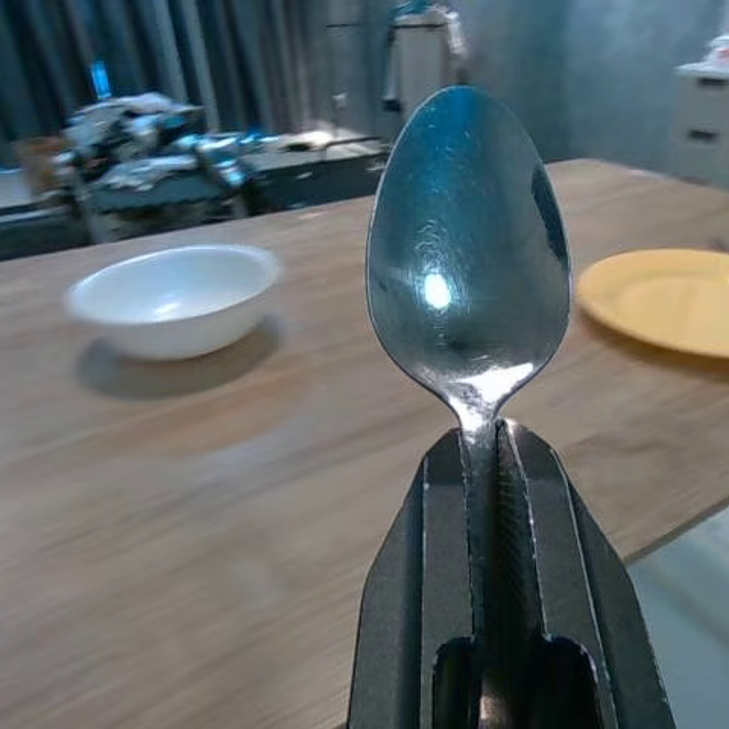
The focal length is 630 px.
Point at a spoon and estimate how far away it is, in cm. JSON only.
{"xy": [465, 246], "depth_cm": 12.0}
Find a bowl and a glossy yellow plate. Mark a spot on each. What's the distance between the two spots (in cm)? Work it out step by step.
Bowl: pixel (178, 302), depth ≈ 47.8 cm
Glossy yellow plate: pixel (702, 302), depth ≈ 48.4 cm
Difference in the image plane ≈ 40.5 cm
Depth difference = 48.4 − 47.8 = 0.6 cm
Distance = √(difference in the image plane² + depth difference²) = √(40.5² + 0.6²) = 40.5 cm
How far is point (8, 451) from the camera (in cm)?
35.2
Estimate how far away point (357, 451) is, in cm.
34.3
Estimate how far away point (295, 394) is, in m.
0.40
